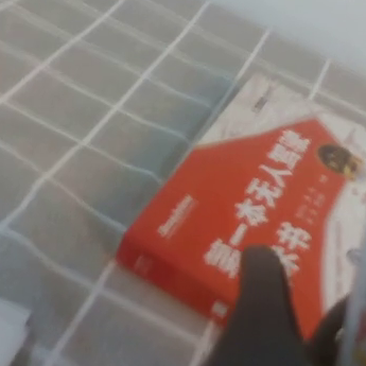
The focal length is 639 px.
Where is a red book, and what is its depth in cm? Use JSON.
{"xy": [240, 199], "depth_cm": 30.3}
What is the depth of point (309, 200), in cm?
31.9
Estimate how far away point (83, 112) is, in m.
0.341
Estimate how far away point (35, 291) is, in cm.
25.0
